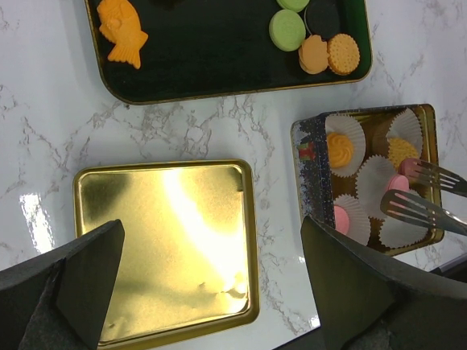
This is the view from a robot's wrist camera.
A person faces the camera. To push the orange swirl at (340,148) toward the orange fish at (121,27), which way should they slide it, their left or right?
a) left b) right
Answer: b
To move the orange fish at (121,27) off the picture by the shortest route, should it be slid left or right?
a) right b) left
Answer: b
